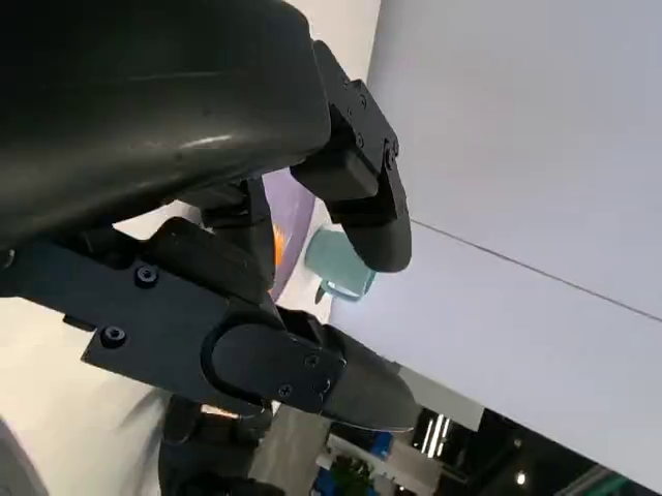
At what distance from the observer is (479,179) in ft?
1.90

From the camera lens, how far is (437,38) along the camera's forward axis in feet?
1.65

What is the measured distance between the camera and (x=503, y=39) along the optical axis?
0.47 meters

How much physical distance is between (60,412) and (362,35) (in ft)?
1.59

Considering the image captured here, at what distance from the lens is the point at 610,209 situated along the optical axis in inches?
20.09

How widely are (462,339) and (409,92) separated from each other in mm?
462

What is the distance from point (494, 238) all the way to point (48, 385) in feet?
1.86

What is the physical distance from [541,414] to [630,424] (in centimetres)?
14.2

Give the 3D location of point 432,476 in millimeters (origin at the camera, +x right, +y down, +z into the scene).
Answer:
(826, 1962, 3470)

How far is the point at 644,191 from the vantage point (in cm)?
48.0

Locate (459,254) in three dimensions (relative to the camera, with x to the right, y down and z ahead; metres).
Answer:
(0.201, 0.008, 0.667)

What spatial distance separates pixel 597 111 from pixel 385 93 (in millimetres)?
264

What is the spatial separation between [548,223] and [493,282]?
140 millimetres

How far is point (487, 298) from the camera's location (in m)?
0.69

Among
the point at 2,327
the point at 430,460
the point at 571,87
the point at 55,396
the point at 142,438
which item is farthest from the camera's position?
the point at 430,460

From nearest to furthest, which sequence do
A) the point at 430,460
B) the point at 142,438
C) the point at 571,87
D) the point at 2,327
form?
the point at 2,327 → the point at 142,438 → the point at 571,87 → the point at 430,460

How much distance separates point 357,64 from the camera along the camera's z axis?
0.52 meters

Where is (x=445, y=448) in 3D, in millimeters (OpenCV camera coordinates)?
(983, 1814, 3663)

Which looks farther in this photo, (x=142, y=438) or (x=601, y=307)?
(x=601, y=307)

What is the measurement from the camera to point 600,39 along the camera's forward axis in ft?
1.40

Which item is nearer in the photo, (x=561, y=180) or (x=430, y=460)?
(x=561, y=180)

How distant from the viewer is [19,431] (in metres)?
0.22

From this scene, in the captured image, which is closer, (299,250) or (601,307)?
(299,250)
